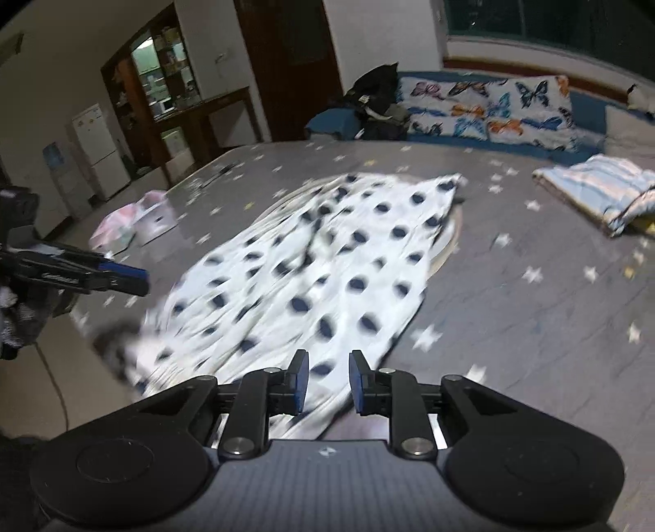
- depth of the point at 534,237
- 34.0 cm
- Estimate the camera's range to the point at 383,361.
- 26.5 cm
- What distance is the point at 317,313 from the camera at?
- 30.6 cm
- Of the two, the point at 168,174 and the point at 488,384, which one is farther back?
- the point at 168,174
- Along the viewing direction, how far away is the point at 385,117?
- 153.3 cm
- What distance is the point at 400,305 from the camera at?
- 29.4 cm
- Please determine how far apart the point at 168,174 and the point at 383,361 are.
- 316.6 cm
